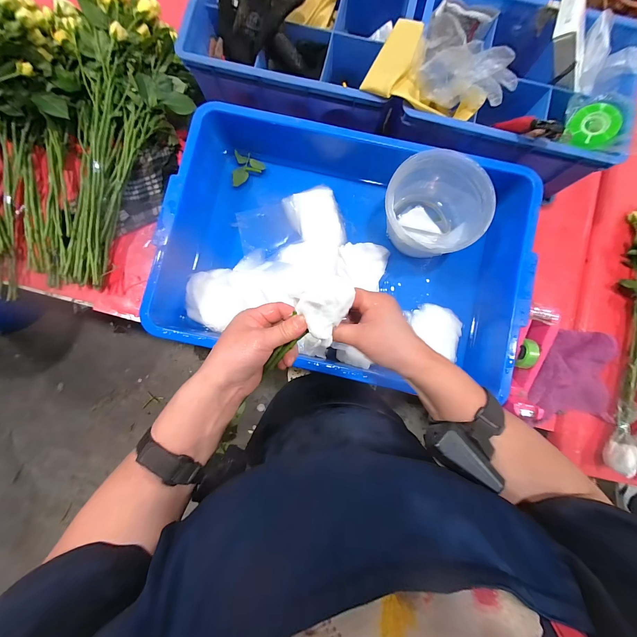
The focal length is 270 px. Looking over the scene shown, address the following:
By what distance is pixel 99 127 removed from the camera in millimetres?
505

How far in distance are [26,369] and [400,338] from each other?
1792 mm

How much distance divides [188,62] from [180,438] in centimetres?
57.2

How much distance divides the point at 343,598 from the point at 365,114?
58.5cm

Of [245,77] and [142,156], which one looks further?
[142,156]

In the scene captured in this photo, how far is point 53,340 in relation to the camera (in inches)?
48.86

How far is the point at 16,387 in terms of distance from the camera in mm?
1290

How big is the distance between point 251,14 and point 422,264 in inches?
20.05

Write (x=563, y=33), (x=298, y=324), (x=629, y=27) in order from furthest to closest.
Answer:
(x=629, y=27) → (x=563, y=33) → (x=298, y=324)

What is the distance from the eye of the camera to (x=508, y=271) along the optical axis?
44.8cm

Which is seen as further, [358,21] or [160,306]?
[358,21]

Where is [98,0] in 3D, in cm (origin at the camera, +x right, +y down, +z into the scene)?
(-37.4, -54.2, 45.6)

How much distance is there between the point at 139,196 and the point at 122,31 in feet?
0.844

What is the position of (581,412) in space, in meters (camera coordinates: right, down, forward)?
(0.509, 0.181, 0.517)

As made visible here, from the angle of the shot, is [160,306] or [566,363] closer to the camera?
[160,306]

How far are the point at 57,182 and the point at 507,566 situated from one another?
815mm

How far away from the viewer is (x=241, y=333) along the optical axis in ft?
0.889

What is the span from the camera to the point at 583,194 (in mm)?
564

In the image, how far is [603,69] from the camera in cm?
46.2

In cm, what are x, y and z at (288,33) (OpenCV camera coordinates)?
(-5.4, -50.6, 47.4)

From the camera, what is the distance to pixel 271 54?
45.5 cm

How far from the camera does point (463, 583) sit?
0.135 meters

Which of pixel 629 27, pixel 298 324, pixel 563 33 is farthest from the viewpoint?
pixel 629 27
